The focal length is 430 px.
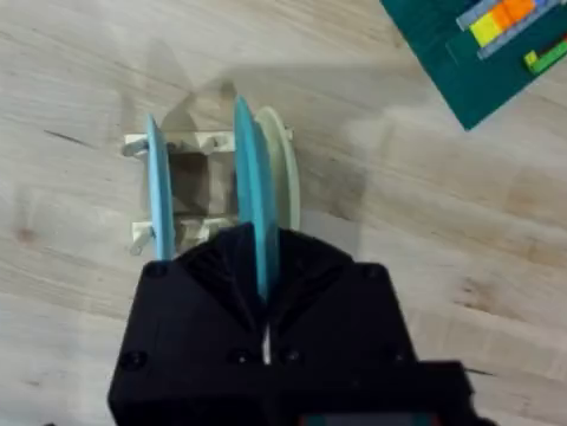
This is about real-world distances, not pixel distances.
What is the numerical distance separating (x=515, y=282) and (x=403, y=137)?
17.2cm

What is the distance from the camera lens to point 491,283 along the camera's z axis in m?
0.40

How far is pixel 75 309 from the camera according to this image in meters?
0.35

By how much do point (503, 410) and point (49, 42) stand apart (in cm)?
51.3

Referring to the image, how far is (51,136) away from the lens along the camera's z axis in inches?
12.69

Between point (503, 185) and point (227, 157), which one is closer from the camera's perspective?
point (227, 157)

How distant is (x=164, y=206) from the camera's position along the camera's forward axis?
0.798 feet

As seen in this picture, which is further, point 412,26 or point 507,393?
point 507,393

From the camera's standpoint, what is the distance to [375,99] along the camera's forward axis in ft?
1.16

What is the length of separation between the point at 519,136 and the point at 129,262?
0.34 meters

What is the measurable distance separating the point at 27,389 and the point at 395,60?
16.16 inches

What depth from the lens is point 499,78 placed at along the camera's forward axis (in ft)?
1.18

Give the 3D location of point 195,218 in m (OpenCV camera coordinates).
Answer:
(-0.070, 0.004, 0.339)

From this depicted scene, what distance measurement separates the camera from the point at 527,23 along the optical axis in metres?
0.29

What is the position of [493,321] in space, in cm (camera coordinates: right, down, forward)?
(19.2, 9.9, 40.8)

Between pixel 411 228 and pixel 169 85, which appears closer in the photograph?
pixel 169 85

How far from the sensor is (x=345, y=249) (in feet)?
1.23

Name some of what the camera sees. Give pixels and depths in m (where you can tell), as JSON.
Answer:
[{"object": "green building-block baseplate", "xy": [468, 50], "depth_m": 0.287}, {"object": "small light-wood dish rack", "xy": [188, 178], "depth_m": 0.342}, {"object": "turquoise plate", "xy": [249, 188]}, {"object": "upright pale blue plate", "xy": [158, 184], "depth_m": 0.242}]
